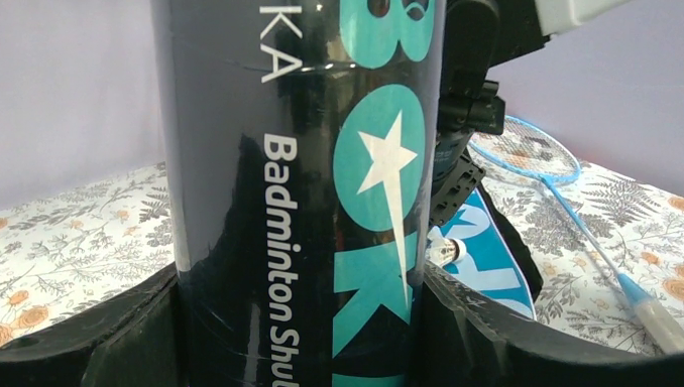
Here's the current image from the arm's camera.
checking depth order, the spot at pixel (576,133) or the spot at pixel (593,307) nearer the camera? The spot at pixel (593,307).
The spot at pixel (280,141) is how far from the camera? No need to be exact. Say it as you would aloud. Seventy-eight millimetres.
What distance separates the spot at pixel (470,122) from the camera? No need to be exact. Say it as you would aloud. Two hundred eighty-eight millimetres.
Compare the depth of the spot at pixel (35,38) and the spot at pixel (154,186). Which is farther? The spot at pixel (154,186).
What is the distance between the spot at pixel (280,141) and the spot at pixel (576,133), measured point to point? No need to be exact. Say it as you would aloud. Eight hundred forty-two millimetres.
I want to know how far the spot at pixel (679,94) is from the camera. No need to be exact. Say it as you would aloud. Six hundred seventy-five millimetres.
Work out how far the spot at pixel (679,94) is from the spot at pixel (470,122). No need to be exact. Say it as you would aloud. Five hundred seventy-seven millimetres.
